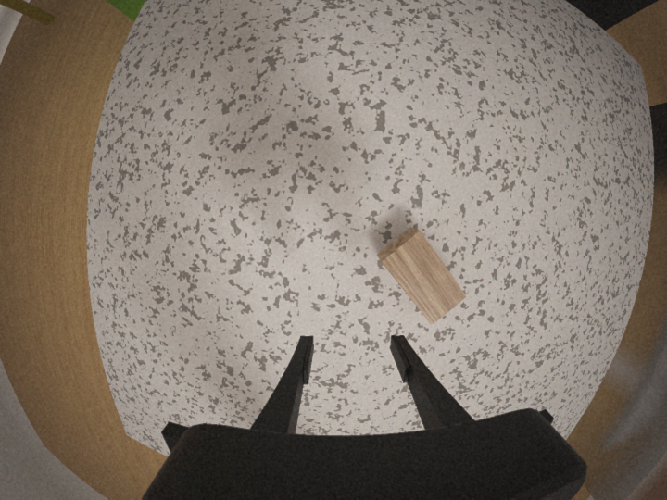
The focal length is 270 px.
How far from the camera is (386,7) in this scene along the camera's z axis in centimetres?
16.4

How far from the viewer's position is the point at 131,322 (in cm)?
22.4

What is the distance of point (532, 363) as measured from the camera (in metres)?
0.213

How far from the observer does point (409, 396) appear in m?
0.222

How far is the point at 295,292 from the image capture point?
208 millimetres

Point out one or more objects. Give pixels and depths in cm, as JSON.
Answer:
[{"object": "block", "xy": [421, 274], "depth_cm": 17.4}]

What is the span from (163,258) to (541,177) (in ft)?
1.151

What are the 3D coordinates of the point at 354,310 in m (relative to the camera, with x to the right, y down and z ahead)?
(0.017, 0.048, 0.209)

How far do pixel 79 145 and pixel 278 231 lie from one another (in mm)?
1498

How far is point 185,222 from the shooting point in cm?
20.3

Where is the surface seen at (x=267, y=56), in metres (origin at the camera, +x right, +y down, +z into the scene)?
(-0.055, -0.162, 0.177)

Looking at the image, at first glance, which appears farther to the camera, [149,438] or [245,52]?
[149,438]

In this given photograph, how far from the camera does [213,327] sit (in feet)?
0.714

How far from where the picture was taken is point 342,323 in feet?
0.693

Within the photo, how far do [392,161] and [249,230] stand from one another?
12.1 cm

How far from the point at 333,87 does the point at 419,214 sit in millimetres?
119

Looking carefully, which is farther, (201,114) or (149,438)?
(149,438)
